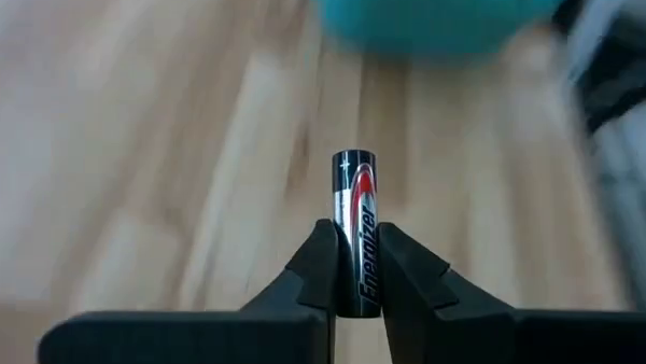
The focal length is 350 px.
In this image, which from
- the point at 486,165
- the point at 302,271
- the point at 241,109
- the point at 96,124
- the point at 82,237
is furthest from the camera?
the point at 486,165

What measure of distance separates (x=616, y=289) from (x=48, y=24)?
1.447 ft

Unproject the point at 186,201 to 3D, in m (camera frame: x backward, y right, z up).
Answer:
(-0.200, -0.078, -0.011)

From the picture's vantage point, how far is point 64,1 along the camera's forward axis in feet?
0.772

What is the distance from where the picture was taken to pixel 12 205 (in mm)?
176

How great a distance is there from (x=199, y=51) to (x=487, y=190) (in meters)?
0.237

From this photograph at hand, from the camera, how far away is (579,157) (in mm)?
312

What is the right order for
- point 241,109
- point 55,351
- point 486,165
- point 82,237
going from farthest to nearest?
point 486,165, point 241,109, point 82,237, point 55,351

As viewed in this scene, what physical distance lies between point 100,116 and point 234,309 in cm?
13.9

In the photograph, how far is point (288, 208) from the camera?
0.707ft

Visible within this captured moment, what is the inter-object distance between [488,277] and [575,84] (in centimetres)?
26.2

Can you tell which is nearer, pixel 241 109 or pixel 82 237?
pixel 82 237

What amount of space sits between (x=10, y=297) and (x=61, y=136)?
0.087m

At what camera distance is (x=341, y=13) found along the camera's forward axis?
265 mm

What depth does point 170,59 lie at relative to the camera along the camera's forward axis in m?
0.239

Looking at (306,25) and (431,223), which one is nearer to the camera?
(431,223)

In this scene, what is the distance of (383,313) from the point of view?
0.092 meters

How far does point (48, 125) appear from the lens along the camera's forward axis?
0.198 meters

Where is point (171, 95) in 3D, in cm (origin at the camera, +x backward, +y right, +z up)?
(-22.7, -9.8, 5.6)

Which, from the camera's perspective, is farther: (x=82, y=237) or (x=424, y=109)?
(x=424, y=109)

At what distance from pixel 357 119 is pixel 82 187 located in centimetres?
17.9

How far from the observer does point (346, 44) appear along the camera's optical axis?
0.954ft

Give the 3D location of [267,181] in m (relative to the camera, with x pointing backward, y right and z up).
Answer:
(-0.220, -0.035, 0.000)
